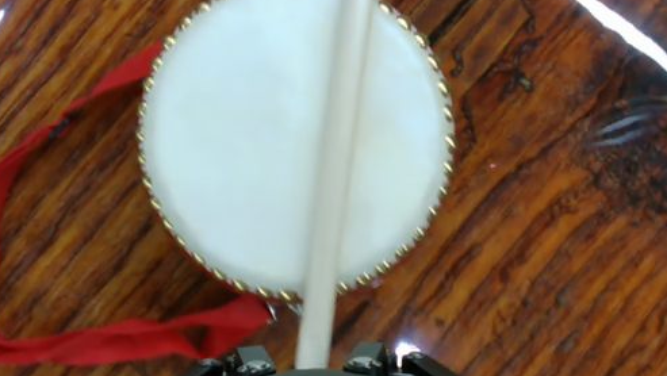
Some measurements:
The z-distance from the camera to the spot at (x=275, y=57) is 304 millimetres.
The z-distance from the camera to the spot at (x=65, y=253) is 413 millimetres.
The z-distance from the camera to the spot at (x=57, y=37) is 413 millimetres.
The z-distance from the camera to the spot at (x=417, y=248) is 423 millimetres.
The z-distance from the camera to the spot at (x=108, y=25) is 413 millimetres.
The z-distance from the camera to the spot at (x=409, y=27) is 315 millimetres.
